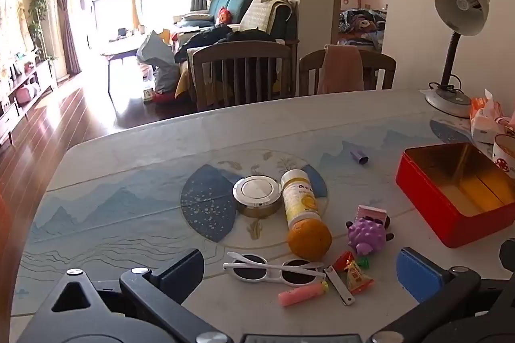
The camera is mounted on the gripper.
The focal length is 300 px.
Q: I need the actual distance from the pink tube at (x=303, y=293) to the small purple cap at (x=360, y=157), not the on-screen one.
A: roughly 0.305 meters
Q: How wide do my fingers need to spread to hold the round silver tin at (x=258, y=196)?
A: 0.070 meters wide.
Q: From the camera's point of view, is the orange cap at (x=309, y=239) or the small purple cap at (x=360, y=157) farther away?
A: That's the small purple cap.
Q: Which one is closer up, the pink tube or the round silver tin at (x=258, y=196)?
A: That's the pink tube.
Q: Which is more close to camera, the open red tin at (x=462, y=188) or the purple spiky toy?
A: It looks like the purple spiky toy is nearer.
